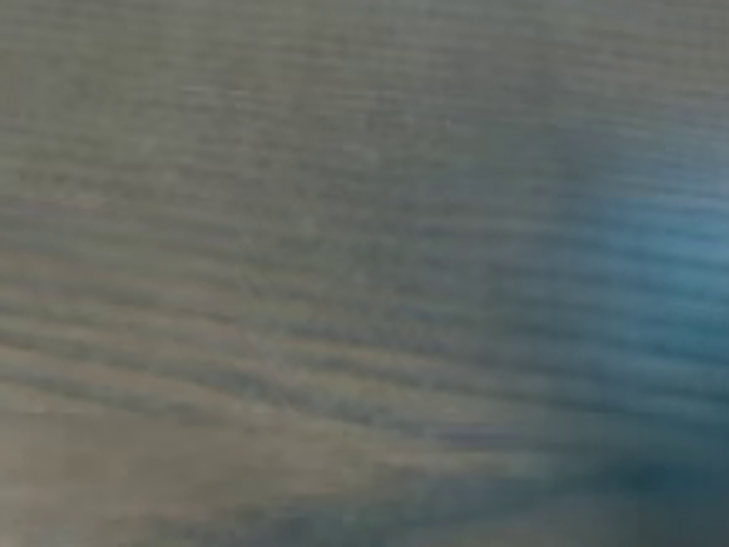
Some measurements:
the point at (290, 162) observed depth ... 0.24 meters
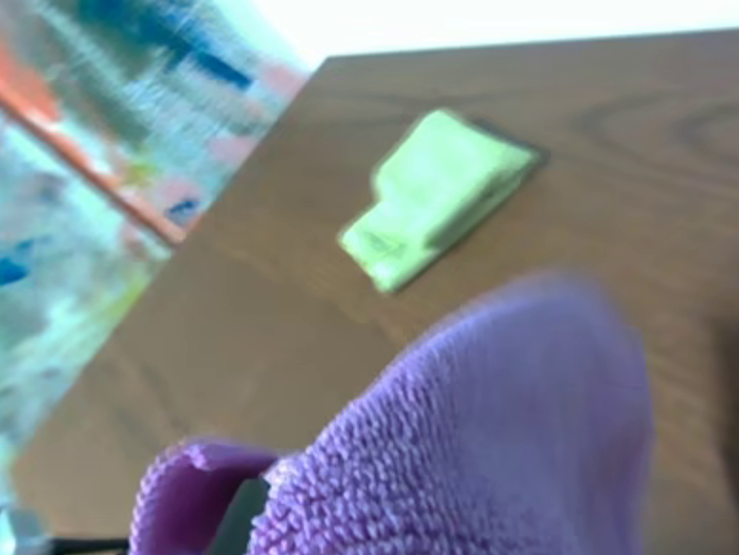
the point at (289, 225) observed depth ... 0.77 meters
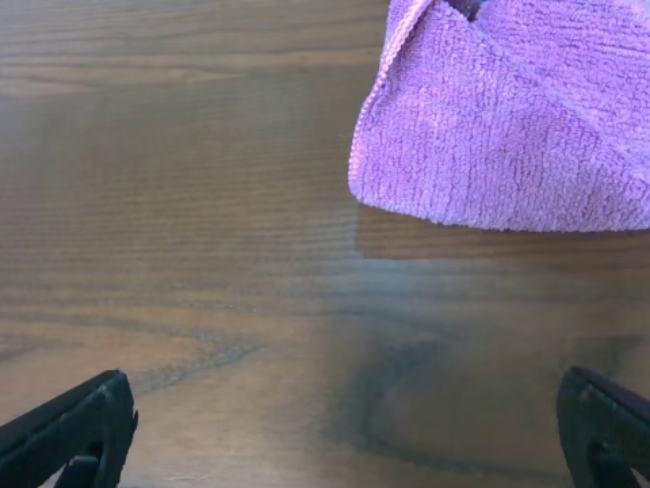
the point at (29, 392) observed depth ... 0.20 meters
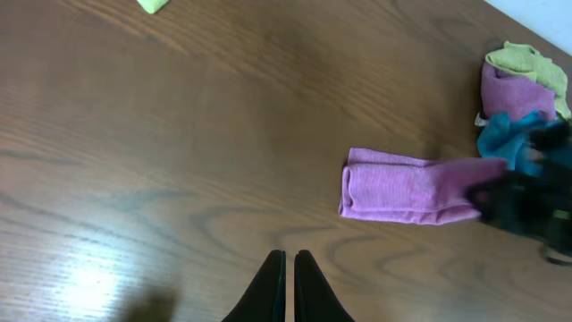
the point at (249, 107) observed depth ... 0.43 meters
